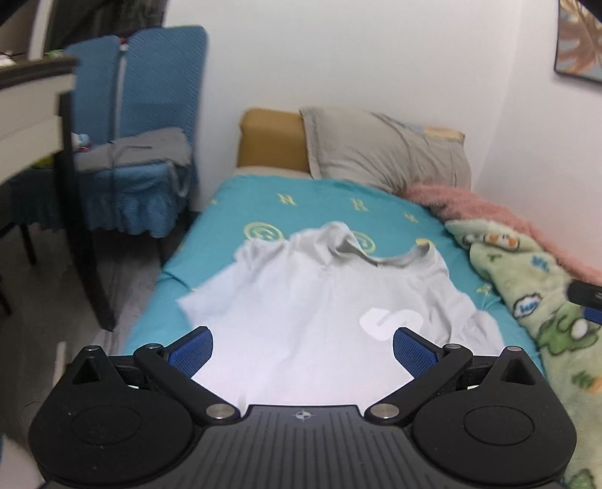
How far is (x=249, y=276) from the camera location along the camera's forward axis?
39.5 centimetres

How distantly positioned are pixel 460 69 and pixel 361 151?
67.2cm

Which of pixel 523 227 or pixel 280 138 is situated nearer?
pixel 523 227

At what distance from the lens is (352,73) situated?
896mm

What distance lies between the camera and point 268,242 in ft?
1.529

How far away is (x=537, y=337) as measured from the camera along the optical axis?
16.59 inches

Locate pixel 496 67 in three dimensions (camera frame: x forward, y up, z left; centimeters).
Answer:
(82.2, 89.3, -88.2)

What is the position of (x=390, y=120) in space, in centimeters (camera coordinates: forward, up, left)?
(88.7, 50.8, -30.9)

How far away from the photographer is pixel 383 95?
0.945 meters

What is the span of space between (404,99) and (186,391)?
1.206m

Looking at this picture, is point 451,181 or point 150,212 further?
point 451,181

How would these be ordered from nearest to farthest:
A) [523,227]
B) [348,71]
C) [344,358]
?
[344,358]
[523,227]
[348,71]

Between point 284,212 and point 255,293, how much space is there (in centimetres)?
27.4

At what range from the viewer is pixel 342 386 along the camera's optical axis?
27.2cm

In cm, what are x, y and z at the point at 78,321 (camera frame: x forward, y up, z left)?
(67.1, -18.8, 71.8)

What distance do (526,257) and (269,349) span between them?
2.083 ft

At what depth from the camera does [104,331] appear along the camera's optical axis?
676 millimetres

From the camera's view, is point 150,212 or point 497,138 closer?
point 150,212

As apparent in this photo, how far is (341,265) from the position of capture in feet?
1.524

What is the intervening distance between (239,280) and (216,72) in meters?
0.943

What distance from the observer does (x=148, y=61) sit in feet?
2.509

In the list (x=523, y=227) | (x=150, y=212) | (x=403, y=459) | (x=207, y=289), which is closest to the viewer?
(x=403, y=459)

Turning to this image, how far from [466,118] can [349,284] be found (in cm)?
109.5
